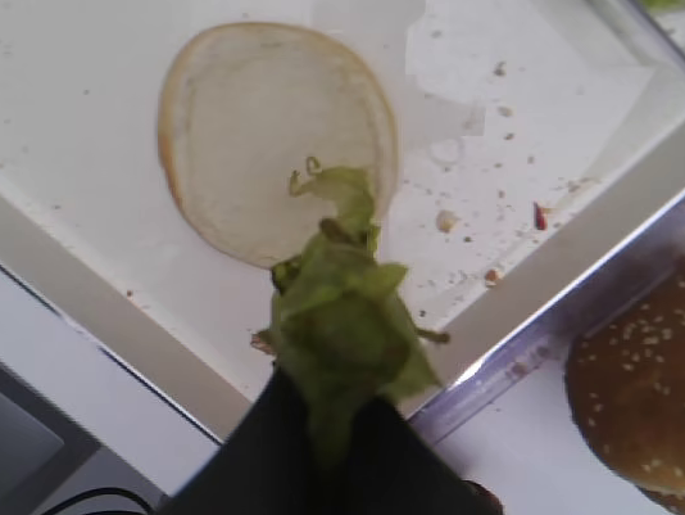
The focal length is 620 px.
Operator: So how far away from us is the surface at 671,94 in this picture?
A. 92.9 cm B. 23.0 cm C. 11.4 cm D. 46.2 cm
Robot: B. 23.0 cm
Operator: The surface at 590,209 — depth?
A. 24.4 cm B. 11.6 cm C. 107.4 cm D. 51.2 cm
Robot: A. 24.4 cm
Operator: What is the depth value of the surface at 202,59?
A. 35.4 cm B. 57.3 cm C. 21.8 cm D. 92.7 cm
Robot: C. 21.8 cm
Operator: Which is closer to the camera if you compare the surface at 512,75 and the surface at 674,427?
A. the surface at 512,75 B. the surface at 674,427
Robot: B. the surface at 674,427
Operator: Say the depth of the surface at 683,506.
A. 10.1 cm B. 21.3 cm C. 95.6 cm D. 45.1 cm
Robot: B. 21.3 cm
